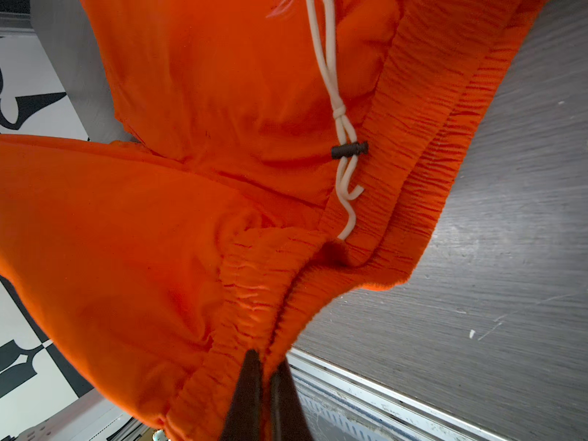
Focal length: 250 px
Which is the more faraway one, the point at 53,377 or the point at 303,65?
The point at 53,377 is more distant.
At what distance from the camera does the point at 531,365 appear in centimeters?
Depth: 19 cm.
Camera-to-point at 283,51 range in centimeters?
Estimated at 19 cm.
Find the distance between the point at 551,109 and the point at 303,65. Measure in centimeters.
Best guess: 14 cm.
